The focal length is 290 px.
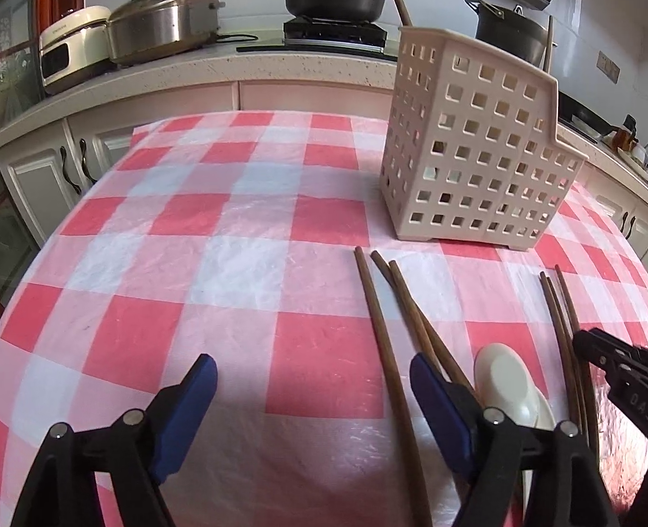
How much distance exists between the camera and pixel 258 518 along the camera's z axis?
8.5 centimetres

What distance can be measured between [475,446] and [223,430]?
0.105 metres

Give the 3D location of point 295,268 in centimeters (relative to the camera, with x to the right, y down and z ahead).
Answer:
(-1.8, 0.3, 18.3)

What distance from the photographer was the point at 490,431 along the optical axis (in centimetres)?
6.1

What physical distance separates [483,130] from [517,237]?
10.9 cm

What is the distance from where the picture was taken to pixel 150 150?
0.306 meters

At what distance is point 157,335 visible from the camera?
14.0 cm

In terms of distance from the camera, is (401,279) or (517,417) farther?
(401,279)

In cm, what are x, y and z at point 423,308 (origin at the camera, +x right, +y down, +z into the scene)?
(6.0, 2.7, 16.9)

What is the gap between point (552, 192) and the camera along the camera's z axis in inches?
6.72

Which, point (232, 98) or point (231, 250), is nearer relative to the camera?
point (231, 250)

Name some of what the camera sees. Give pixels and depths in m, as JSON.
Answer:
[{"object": "table", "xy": [202, 264], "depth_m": 0.179}]

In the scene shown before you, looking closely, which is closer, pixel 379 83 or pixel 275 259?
pixel 275 259

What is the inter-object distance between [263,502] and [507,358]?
14.0 cm

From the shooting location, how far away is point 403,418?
0.122 m

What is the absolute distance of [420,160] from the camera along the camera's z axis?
16.2 cm

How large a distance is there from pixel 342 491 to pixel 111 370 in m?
0.134

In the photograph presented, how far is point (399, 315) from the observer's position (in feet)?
0.538
